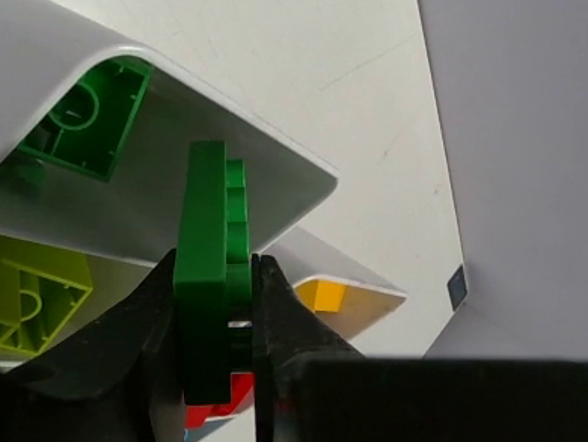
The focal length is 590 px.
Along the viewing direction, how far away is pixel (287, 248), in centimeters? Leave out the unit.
20.1
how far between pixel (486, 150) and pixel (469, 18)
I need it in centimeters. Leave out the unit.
14.9
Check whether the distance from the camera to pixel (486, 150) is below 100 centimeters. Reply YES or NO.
YES.
